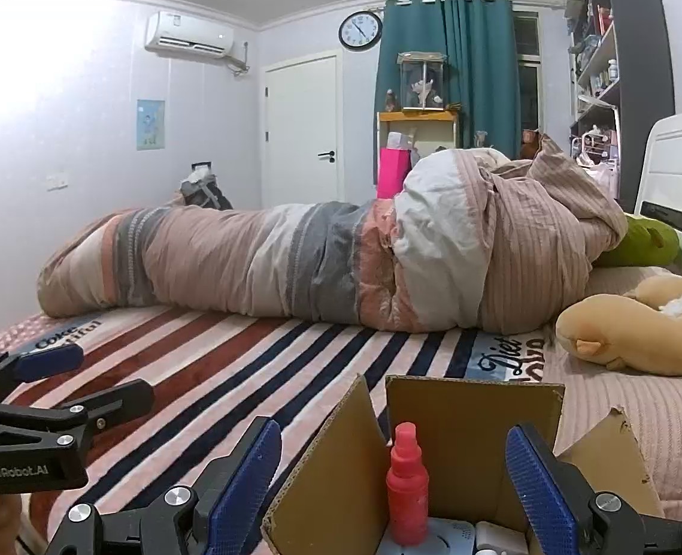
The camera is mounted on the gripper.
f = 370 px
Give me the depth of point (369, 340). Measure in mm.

710 millimeters

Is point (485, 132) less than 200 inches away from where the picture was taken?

Yes

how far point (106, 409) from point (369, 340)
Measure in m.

0.600 meters

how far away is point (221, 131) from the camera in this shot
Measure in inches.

122.4 inches

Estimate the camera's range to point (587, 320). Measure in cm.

40.8 centimeters

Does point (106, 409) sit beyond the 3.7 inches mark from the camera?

Yes

